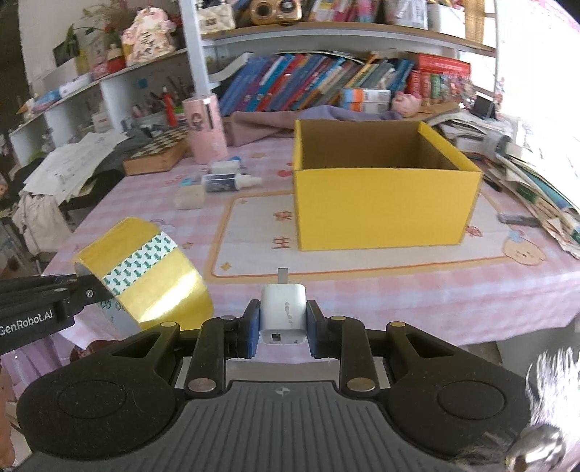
How far from the camera would you say pixel (314, 69) is? (in m) A rough figure will do.
Answer: 0.72 m
How far from the camera would you say pixel (120, 74) is? (in m) A rough figure will do.
Answer: 0.80 m
How far from the camera would you say pixel (177, 116) is? (in m) A rough figure will do.
Answer: 0.82 m
